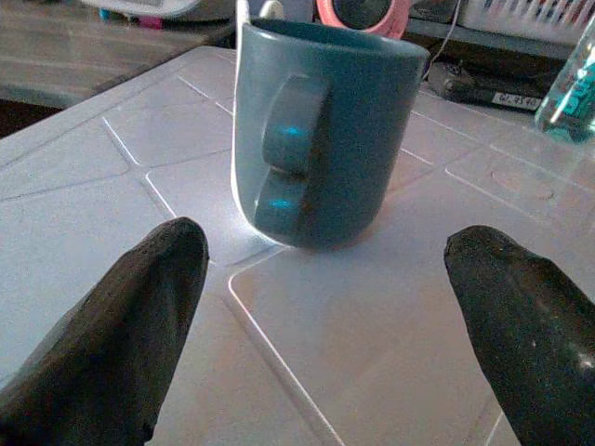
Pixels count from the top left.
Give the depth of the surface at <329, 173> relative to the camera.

~146 millimeters

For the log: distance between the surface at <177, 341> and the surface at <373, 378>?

~71 millimeters

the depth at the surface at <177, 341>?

~81 millimeters

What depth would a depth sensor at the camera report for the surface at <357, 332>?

~138 millimeters

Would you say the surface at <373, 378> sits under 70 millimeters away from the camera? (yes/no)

no

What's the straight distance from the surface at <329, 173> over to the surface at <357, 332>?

~61 millimeters

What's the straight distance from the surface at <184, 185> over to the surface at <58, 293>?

~92 millimeters

